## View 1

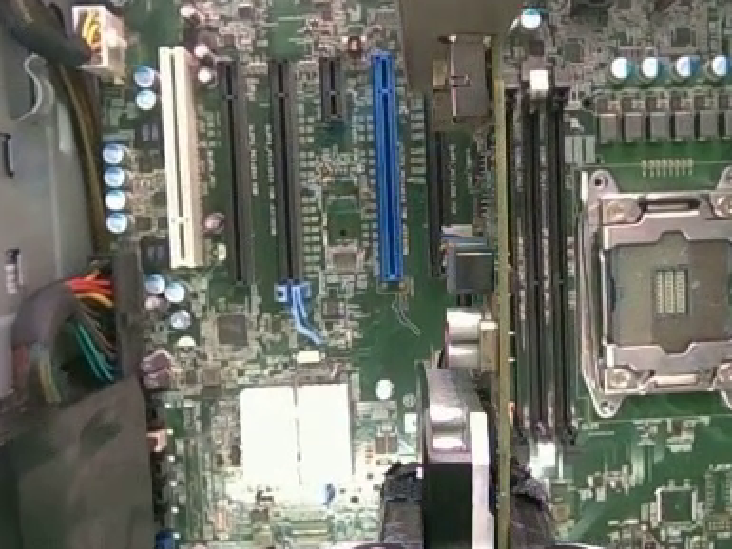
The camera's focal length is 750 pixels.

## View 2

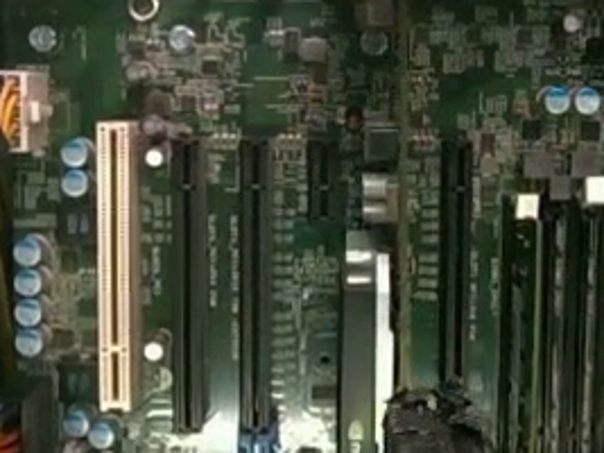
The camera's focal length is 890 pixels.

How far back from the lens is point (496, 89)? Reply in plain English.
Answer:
The image puts point (496, 89) at a depth of 27.0 cm.
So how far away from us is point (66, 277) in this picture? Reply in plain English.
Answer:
The distance between the camera and point (66, 277) comes out to 28.2 cm.
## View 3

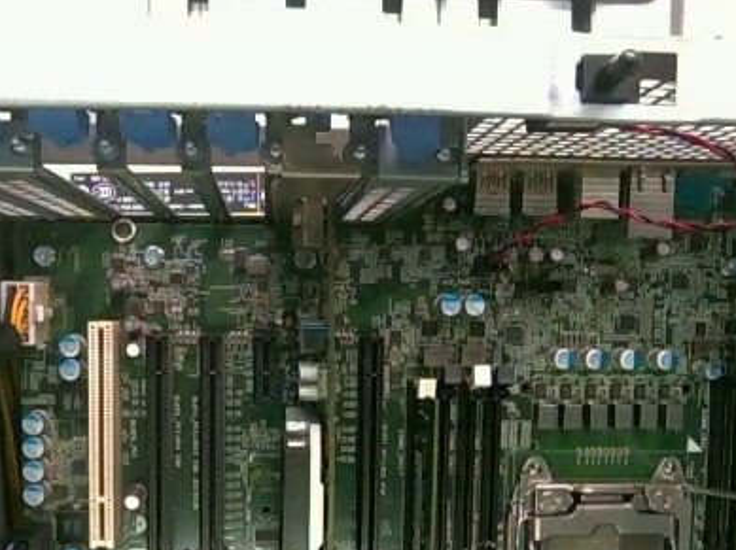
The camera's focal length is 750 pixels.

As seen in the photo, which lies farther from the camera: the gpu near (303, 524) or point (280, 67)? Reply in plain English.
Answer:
From the camera's viewpoint, the farther of the gpu near (303, 524) and point (280, 67) is the gpu near (303, 524).
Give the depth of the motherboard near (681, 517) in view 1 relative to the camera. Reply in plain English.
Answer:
In camera coordinates, the motherboard near (681, 517) in view 1 has a depth of 31.1 cm.
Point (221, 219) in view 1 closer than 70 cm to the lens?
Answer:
yes
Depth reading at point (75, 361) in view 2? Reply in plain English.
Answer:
The z-distance from the camera to point (75, 361) in view 2 is 28.5 cm.
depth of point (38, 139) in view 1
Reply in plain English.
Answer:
The camera sees point (38, 139) in view 1 at a depth of 27.7 cm.
